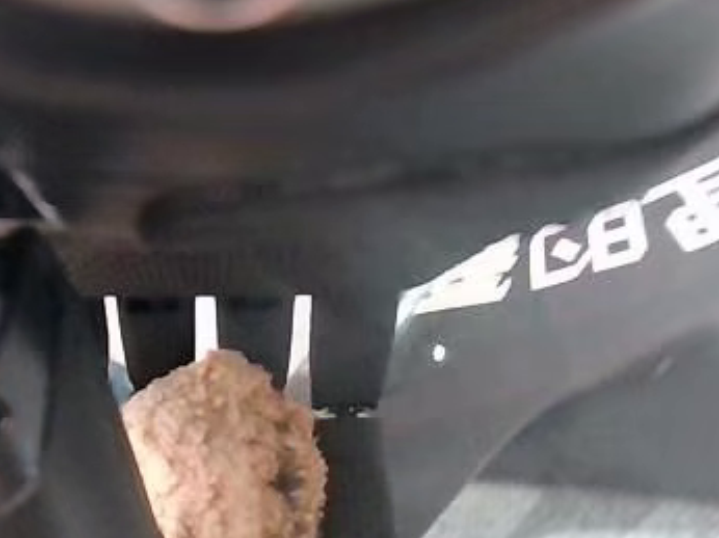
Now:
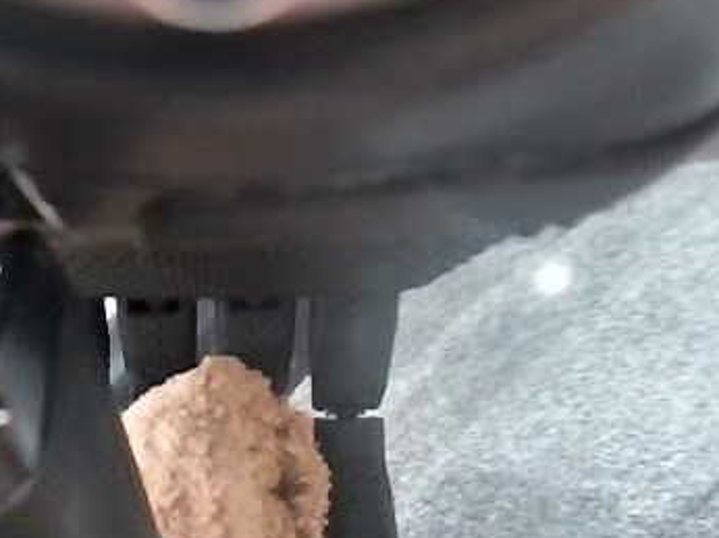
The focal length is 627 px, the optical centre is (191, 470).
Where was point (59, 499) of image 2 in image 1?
on the gripper
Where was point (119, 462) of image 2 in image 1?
on the gripper
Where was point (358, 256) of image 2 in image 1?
on the gripper
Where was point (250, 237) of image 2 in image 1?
on the gripper
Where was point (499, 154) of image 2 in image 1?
on the gripper
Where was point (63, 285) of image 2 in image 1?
on the gripper
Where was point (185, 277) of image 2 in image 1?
on the gripper
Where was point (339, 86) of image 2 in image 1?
on the gripper
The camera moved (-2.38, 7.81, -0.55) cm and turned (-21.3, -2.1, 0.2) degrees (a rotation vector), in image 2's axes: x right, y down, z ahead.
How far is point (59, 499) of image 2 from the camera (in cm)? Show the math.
Same point in image 1: it moves with the camera, so can't triangulate
Depth by eye ≈ 6.2 cm
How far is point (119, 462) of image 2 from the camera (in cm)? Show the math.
Same point in image 1: it moves with the camera, so can't triangulate
Depth by eye ≈ 7.4 cm
